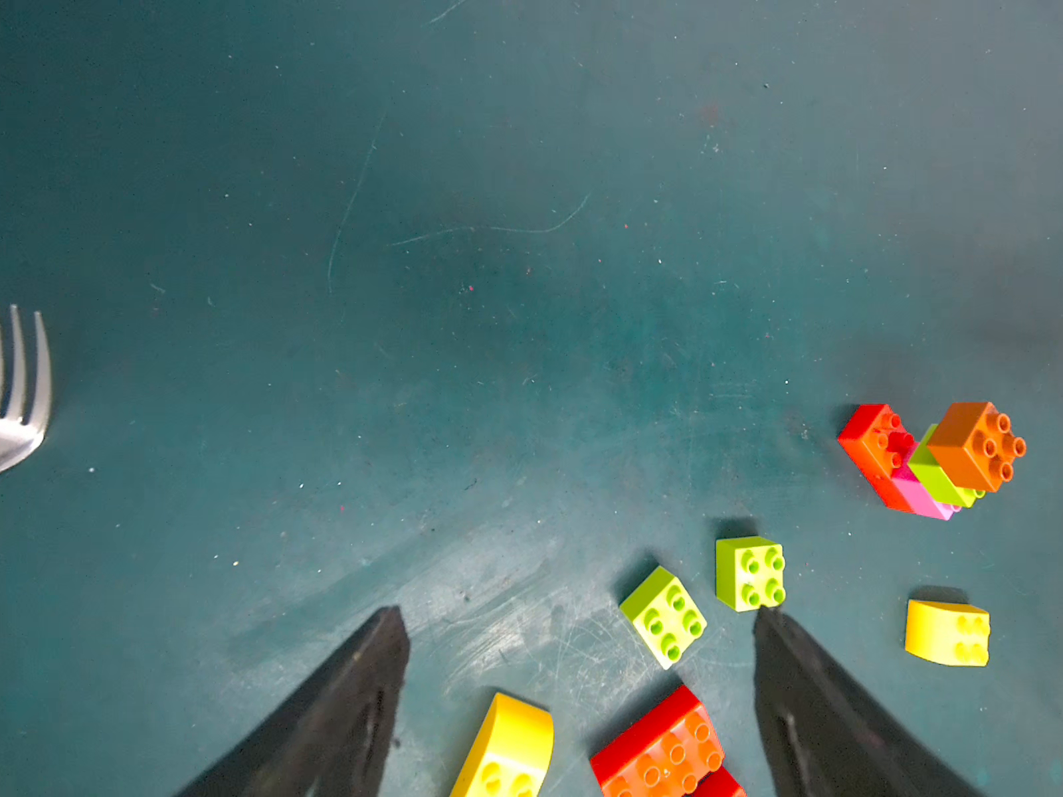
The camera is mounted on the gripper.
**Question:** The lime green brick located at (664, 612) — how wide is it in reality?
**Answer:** Approximately 1.2 inches

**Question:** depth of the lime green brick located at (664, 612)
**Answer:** Approximately 9.1 inches

